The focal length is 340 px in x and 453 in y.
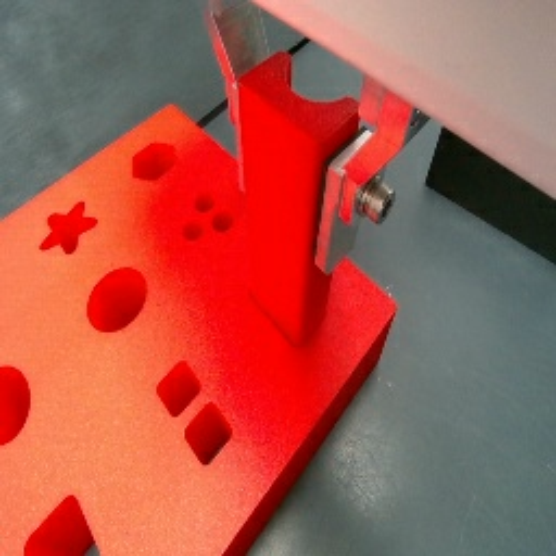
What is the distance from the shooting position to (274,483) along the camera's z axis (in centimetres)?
16.0

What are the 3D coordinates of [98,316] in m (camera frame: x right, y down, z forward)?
(-0.111, 0.017, 0.218)

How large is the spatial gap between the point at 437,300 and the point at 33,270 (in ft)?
0.929

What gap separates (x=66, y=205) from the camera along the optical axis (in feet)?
0.811

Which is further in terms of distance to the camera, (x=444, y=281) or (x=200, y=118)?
(x=200, y=118)

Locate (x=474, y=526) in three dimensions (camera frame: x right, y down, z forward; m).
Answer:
(0.113, 0.103, 0.187)

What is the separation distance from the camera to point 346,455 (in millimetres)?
208

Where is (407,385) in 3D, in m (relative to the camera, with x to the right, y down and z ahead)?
(0.090, 0.053, 0.226)

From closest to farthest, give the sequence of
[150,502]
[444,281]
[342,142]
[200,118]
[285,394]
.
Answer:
[342,142], [150,502], [285,394], [444,281], [200,118]

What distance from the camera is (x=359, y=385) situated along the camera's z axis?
22.0 centimetres

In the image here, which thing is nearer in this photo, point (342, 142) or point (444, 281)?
point (342, 142)

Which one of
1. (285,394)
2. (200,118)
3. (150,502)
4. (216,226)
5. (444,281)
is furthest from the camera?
(200,118)

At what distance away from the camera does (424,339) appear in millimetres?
240

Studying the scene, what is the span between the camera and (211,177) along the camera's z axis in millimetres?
253

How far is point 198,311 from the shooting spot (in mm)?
200

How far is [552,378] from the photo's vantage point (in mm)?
222

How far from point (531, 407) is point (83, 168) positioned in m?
0.342

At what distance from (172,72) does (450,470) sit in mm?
343

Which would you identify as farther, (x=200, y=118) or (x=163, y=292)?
(x=200, y=118)

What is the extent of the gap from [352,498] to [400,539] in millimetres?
29

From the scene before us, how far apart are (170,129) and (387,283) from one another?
7.89 inches

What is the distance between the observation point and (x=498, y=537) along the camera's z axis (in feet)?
0.605

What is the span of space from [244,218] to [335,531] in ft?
0.507
